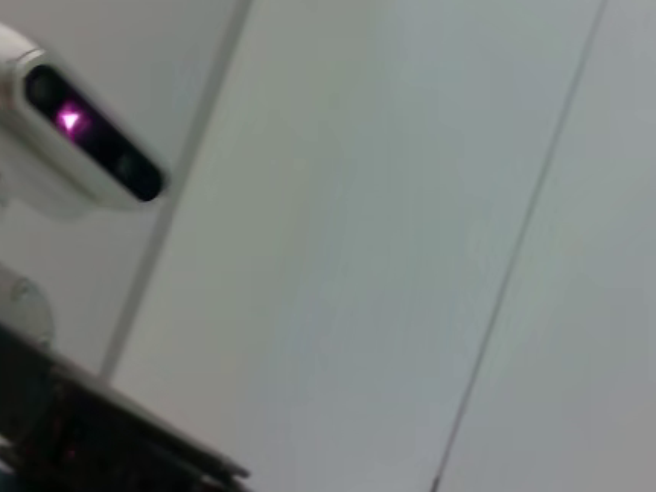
- What's the distance from my viewpoint to the spot at (353, 319), in cm? Tell me briefly.
- Its depth is about 77.7 cm.
- What's the distance from my viewpoint to the spot at (152, 72), in cm? Tell me briefly.
- Roughly 121.4 cm from the viewpoint.
- Who's closer to the camera, the spot at (454, 72) or the spot at (565, 194)? Tell me briefly.
- The spot at (565, 194).
- what's the real distance the spot at (353, 319) to the spot at (160, 86)
I need it in cm. Tell me briefly.
- Looks like 57.3 cm.
- How far off is the spot at (212, 41) from whoever took this picture, in cm? Tell me briefly.
- Roughly 123.3 cm from the viewpoint.
- distance from camera to the spot at (160, 86), in cm? Tell me briefly.
- About 122.0 cm from the camera.
- Please compute the straight-line distance between the spot at (226, 128) and the spot at (212, 41). I need it in cm. Tell me briefly.
- Around 15.6 cm.
- Tell me how far into the scene the spot at (226, 128) sits, measured from the camera. I need it in cm. Tell me briefly.
- About 114.6 cm.
